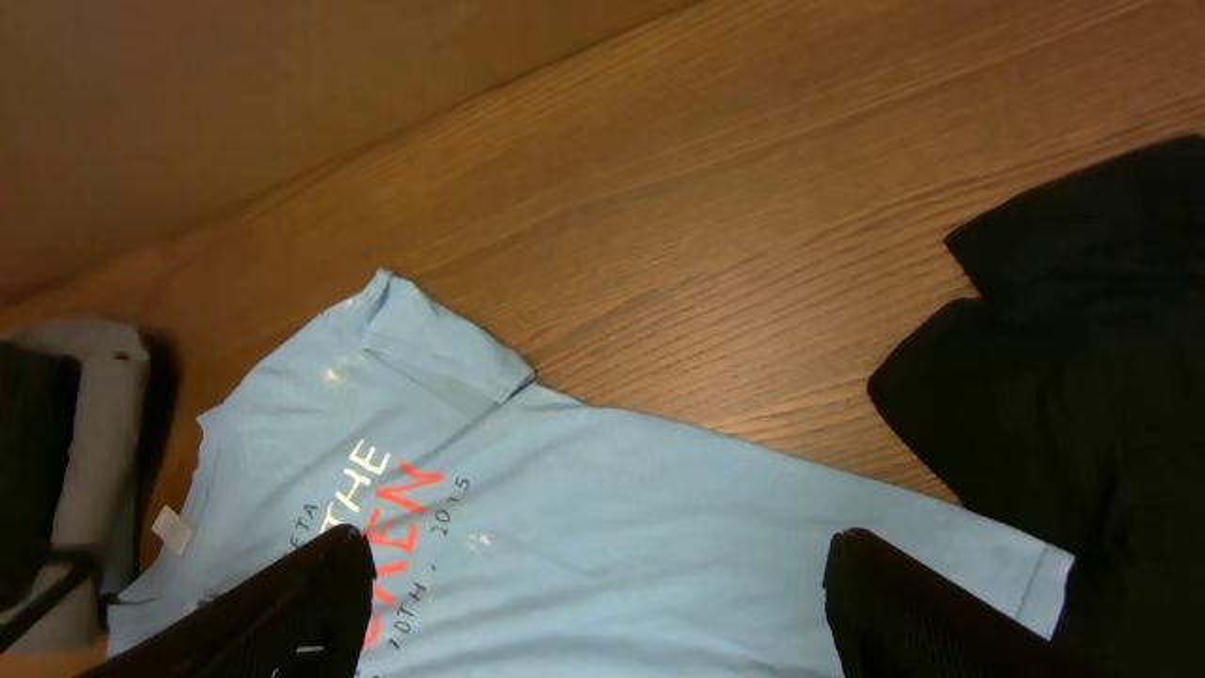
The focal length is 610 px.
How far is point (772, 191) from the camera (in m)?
0.511
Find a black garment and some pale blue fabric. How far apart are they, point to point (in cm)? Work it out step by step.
Black garment: pixel (40, 377), depth ≈ 54.2 cm
Pale blue fabric: pixel (626, 562), depth ≈ 47.9 cm
Difference in the image plane ≈ 54.0 cm
Depth difference = 54.2 - 47.9 = 6.3 cm
Distance = sqrt(difference in the image plane^2 + depth difference^2) = sqrt(54.0^2 + 6.3^2) = 54.4 cm
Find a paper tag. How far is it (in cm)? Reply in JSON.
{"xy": [174, 530], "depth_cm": 59.5}
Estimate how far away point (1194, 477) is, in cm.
38.6
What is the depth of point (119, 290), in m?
0.683
